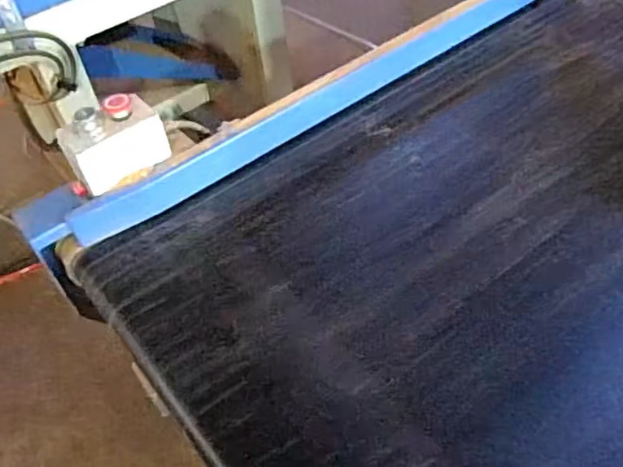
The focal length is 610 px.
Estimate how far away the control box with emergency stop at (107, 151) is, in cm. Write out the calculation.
Endpoints: (69, 164), (158, 114)
Physical span: about 14.4 cm
Apparent span = sqrt((158 - 69)^2 + (164 - 114)^2) = 102 px
Distance = focal length * physical span / apparent span = 610 * 14.4 / 102 = 86.1 cm
